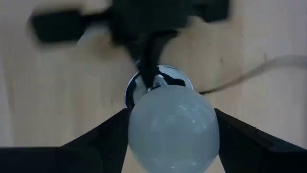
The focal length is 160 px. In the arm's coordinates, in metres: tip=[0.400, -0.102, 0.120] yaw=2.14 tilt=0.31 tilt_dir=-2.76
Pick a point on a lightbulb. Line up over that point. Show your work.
Lightbulb: pixel (173, 129)
Where the gripper would land: (169, 114)
Offset right in the image ≈ -0.002 m
Offset up in the image ≈ -0.002 m
Image right, in the arm's axes = (cos(yaw), sin(yaw)) = (cos(2.14), sin(2.14)) = (-0.539, 0.842)
Image up, in the arm's axes = (-sin(yaw), cos(yaw)) = (-0.842, -0.539)
Move = offset right × image right + offset up × image up = -0.002 × (-0.539, 0.842) + (-0.002) × (-0.842, -0.539) = (0.003, -0.001) m
Target = tip + move = (0.400, -0.102) + (0.003, -0.001) = (0.403, -0.103) m
Length of the move = √(0.003² + (-0.001)²) = 0.003 m
Lined up before the move (within 0.02 m)? 0.003 < 0.02, so yes
